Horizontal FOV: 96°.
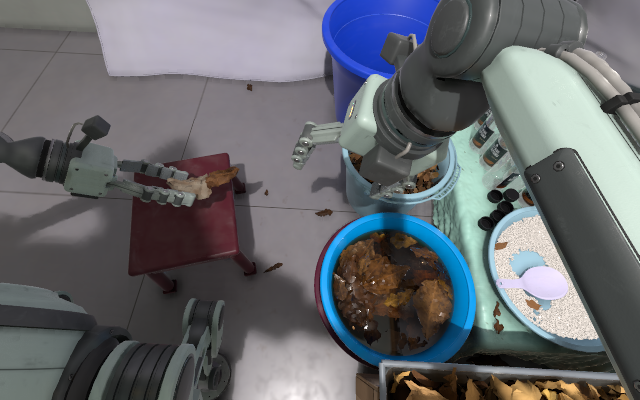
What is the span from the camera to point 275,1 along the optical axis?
36.45 inches

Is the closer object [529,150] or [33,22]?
[529,150]

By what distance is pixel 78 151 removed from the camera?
42.3 centimetres

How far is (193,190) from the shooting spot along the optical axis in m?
0.532

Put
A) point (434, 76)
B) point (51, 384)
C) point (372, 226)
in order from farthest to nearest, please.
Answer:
point (372, 226) → point (51, 384) → point (434, 76)

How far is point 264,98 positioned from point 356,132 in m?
0.878

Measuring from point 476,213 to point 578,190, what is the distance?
0.632m

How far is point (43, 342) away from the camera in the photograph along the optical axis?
0.276 meters

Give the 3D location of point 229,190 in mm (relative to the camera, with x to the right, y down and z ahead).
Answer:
(-205, -22, 657)

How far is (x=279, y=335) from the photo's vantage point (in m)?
0.689

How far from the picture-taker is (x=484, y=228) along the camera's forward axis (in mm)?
650

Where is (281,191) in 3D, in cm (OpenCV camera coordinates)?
(-11.5, -2.5, 86.1)

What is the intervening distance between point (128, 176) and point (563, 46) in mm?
1012

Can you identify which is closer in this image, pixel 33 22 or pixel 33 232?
pixel 33 232

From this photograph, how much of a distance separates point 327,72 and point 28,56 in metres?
1.133

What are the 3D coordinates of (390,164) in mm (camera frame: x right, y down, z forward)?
(56, -28, 230)

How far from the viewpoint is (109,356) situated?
0.303 meters

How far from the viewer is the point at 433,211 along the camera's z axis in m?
0.819

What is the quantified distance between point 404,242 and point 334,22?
23.99 inches

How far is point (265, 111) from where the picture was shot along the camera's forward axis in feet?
3.278

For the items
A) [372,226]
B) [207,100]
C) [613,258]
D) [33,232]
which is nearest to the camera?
[613,258]

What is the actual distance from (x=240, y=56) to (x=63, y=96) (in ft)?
2.069

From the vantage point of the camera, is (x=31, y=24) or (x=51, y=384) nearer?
(x=51, y=384)
